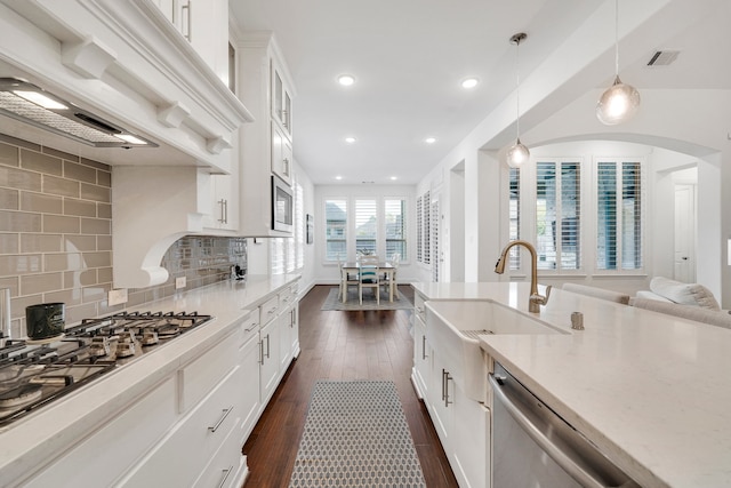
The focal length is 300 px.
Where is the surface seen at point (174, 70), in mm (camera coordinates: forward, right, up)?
(1053, -673, 610)

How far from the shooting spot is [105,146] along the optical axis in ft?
3.73

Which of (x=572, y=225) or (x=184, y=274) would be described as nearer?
(x=184, y=274)

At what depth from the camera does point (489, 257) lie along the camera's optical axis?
13.0ft

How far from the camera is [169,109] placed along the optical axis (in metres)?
1.06

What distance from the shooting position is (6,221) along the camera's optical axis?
3.30 ft

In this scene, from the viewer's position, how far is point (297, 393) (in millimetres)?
2424

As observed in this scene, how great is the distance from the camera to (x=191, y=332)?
46.9 inches

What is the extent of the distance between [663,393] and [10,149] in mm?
2018

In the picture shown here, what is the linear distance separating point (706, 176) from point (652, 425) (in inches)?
197

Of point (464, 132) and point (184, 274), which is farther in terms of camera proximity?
point (464, 132)

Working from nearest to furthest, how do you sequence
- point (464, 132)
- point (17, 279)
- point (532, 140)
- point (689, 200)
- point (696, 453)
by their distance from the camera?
1. point (696, 453)
2. point (17, 279)
3. point (532, 140)
4. point (464, 132)
5. point (689, 200)

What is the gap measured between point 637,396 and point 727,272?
14.9 ft

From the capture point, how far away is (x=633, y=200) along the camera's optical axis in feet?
16.7

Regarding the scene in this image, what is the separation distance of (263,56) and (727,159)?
206 inches

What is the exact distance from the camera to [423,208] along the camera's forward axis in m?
7.73

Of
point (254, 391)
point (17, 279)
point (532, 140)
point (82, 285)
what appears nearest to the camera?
point (17, 279)

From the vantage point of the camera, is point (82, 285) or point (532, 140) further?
point (532, 140)

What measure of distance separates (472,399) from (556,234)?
4.76 m

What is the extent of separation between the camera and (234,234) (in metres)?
2.27

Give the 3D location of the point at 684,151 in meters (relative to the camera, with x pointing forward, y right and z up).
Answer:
(3.79, 4.05, 1.17)

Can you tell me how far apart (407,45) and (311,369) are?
9.73 ft

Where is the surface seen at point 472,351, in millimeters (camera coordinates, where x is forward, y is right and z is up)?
(1121, 400, -402)
